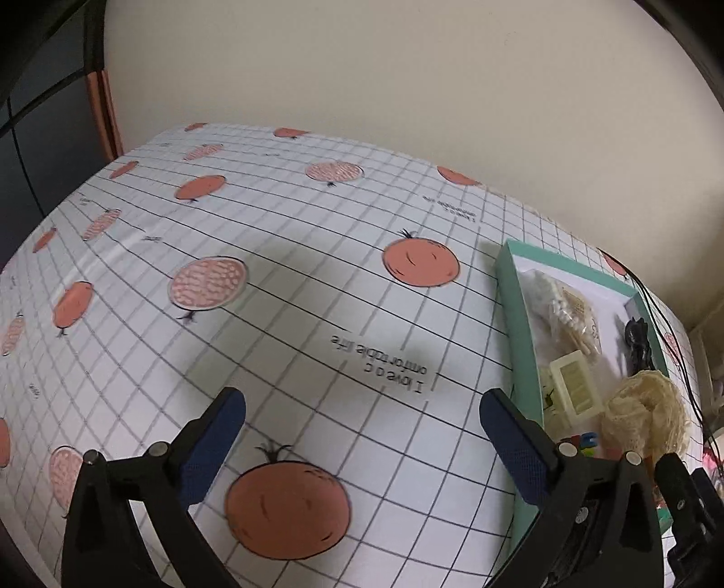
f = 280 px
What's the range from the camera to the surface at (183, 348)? 16.5 centimetres
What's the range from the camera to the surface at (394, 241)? 24.5 centimetres
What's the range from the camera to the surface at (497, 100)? 27.3 centimetres
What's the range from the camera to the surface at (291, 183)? 29.3 centimetres
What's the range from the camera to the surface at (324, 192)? 28.5 centimetres
